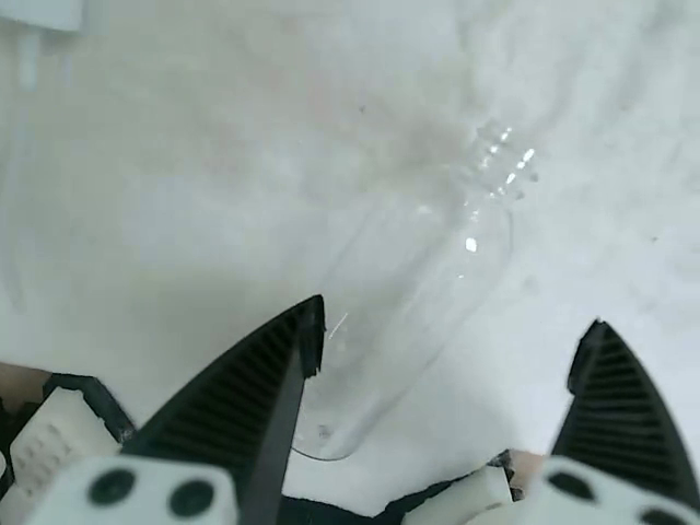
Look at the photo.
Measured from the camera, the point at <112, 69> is 14 centimeters away.
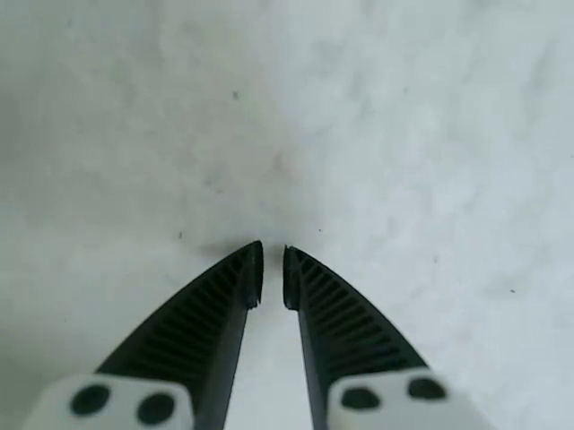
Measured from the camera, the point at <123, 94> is 11 centimeters away.
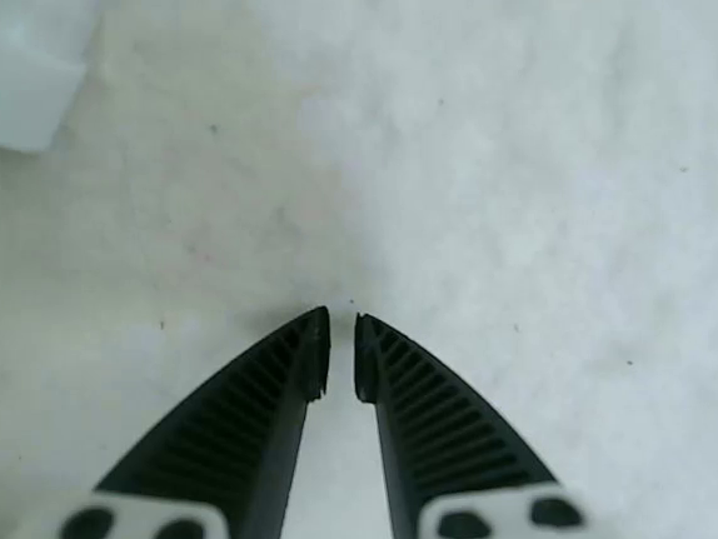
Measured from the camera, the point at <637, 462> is 15 centimeters away.
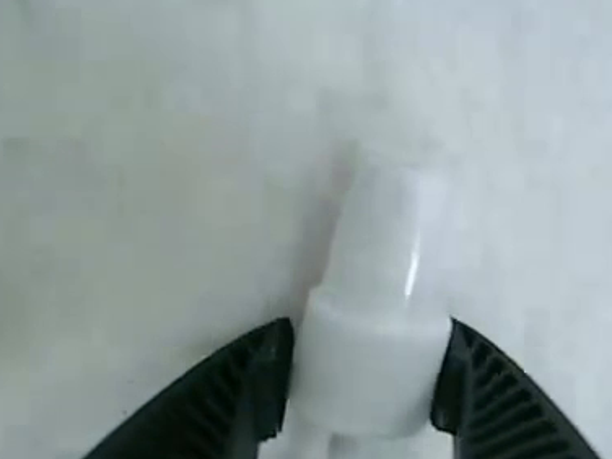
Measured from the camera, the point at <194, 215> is 14 centimeters away.
